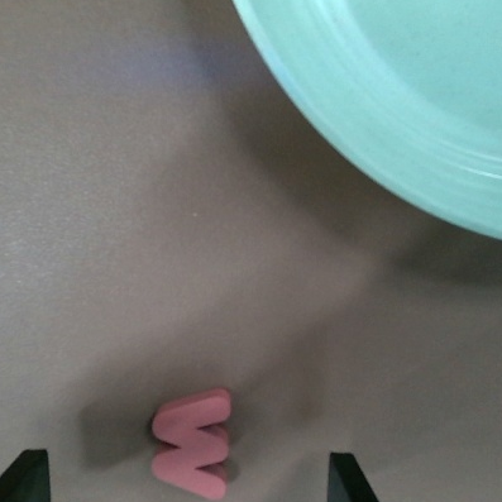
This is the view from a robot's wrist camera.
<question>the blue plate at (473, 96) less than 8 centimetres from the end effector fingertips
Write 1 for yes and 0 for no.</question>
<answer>0</answer>
